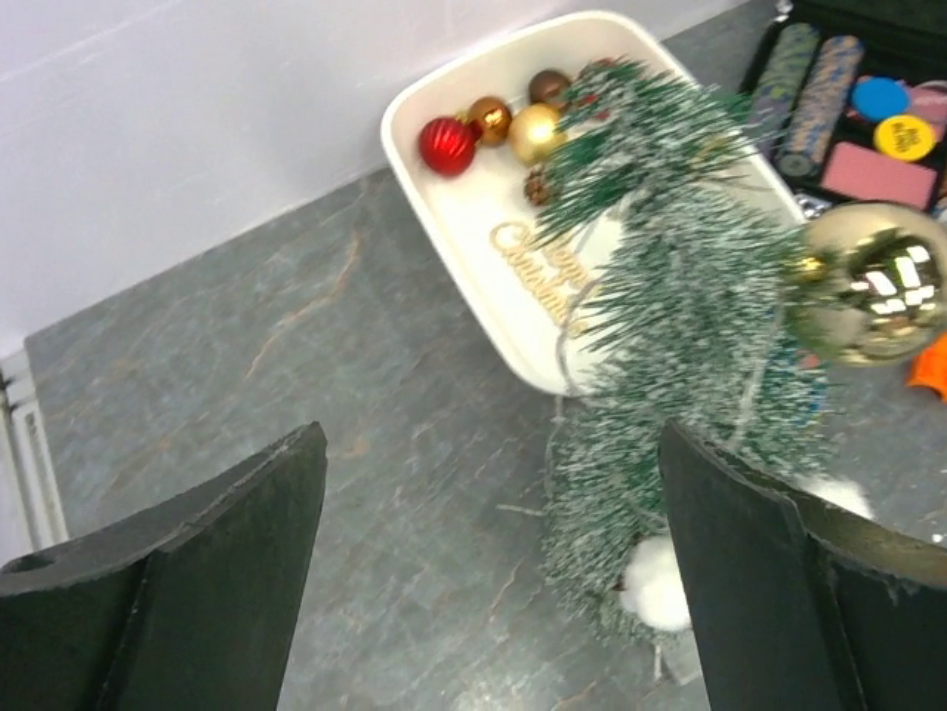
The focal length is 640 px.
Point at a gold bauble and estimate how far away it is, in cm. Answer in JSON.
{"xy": [881, 270], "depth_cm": 20.0}
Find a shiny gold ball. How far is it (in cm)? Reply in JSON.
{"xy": [489, 111], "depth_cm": 63.3}
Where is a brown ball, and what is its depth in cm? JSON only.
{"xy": [549, 82], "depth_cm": 63.8}
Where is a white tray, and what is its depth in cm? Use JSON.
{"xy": [475, 200], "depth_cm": 64.1}
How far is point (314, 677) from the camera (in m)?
0.494
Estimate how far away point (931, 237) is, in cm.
20.3
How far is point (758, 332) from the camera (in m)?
0.196
